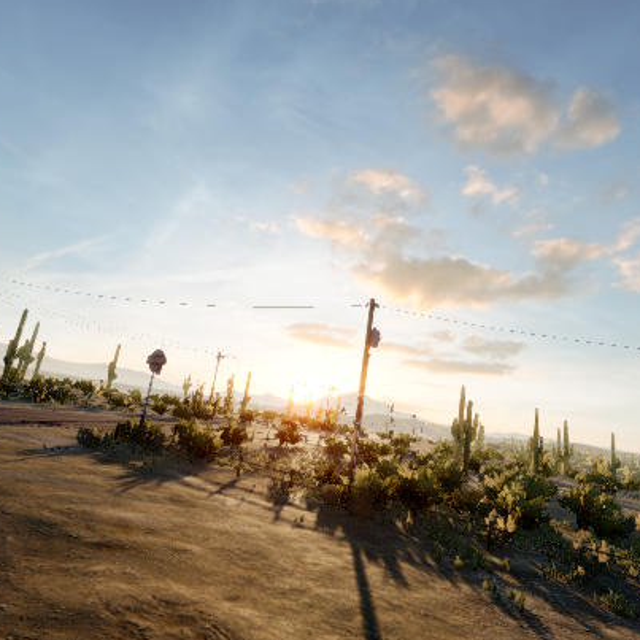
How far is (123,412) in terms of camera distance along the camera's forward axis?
46.7m

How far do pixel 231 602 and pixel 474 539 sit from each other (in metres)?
12.9

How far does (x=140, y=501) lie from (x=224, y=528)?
277 cm

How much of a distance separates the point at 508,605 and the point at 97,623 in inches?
351

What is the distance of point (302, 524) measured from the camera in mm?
15801

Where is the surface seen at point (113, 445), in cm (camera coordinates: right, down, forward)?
(-931, 557, 2260)

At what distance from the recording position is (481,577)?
1402cm

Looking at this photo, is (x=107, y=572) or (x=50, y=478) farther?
(x=50, y=478)

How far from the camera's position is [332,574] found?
38.0ft

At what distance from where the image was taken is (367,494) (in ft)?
62.7

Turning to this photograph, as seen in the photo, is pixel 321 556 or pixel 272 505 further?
pixel 272 505

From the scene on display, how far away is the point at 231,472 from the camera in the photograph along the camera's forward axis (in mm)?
23178

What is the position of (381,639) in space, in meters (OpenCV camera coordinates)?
(0.92, 5.06, 8.75)

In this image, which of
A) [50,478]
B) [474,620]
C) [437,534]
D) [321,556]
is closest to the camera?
[474,620]

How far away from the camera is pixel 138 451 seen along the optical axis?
23.5m

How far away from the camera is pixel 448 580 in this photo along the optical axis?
13.1 meters

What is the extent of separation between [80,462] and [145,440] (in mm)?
6449

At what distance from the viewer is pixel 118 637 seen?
687 centimetres

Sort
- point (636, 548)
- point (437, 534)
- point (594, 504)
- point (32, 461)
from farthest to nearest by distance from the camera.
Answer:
1. point (594, 504)
2. point (636, 548)
3. point (437, 534)
4. point (32, 461)

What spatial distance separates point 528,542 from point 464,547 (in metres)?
4.96

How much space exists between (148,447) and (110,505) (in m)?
10.9

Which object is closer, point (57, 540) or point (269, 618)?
point (269, 618)

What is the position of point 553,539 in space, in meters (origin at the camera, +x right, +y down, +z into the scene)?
(8.85, 8.37, 21.36)
